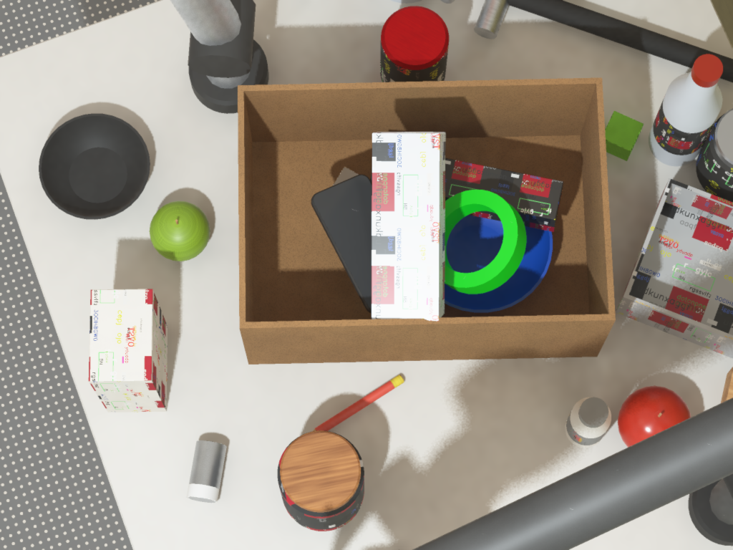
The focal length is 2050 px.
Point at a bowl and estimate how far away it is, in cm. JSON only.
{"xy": [94, 166], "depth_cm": 229.1}
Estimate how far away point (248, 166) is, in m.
2.206
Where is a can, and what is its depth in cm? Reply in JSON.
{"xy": [414, 46], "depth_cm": 221.5}
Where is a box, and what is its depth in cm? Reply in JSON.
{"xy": [128, 350], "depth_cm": 207.3}
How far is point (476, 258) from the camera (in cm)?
226.1
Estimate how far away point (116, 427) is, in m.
2.219
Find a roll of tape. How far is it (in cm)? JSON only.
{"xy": [507, 251], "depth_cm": 212.2}
